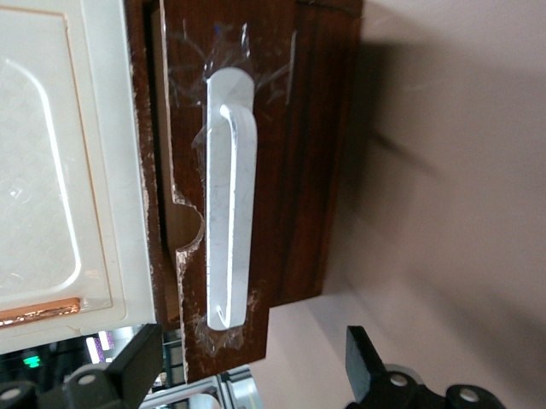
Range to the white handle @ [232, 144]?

approx. 0.197 meters

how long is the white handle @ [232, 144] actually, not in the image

approx. 0.186 meters

